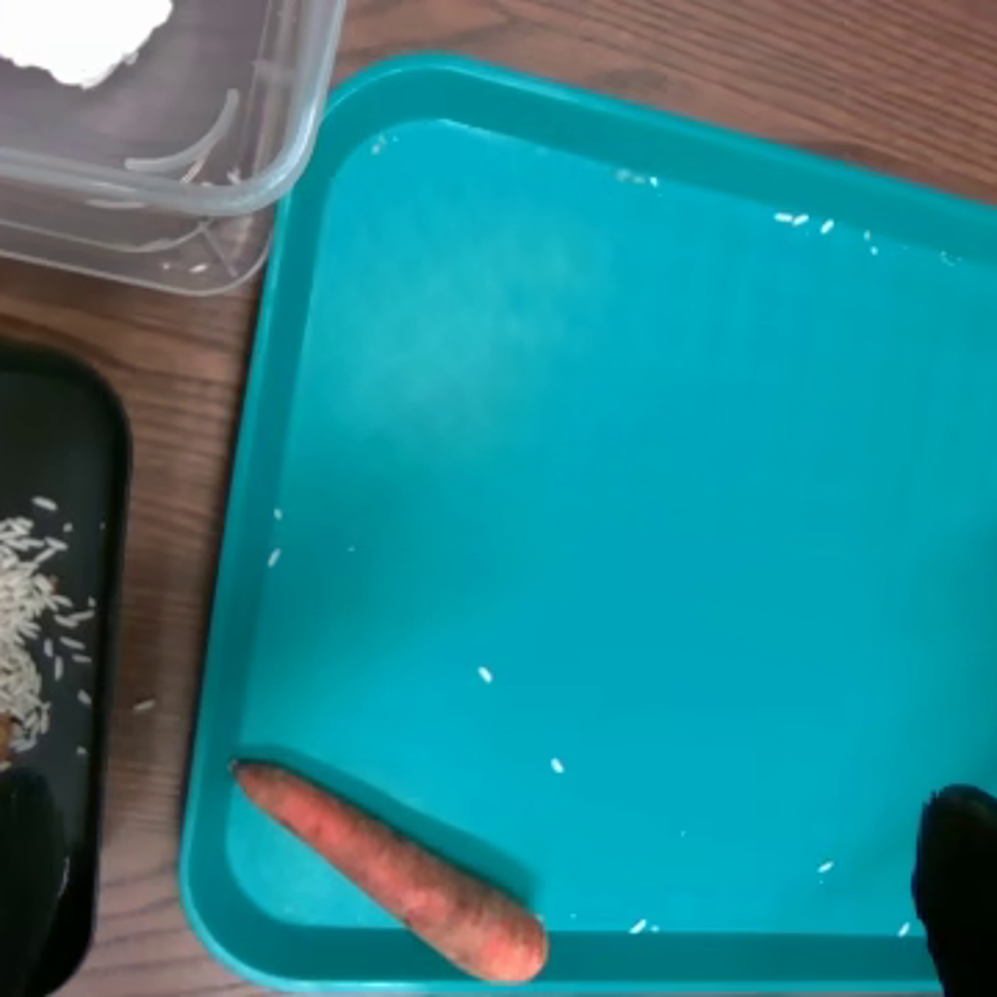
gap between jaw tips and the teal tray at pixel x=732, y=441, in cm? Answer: 24.9 cm
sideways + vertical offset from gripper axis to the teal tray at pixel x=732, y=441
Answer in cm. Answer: right: 8.5 cm, down: 5.0 cm
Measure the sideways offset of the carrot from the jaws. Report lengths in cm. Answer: left: 0.6 cm
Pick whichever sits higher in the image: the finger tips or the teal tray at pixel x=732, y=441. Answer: the teal tray at pixel x=732, y=441
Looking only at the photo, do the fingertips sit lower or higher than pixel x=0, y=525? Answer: lower
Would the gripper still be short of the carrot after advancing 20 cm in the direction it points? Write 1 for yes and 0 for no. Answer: 0
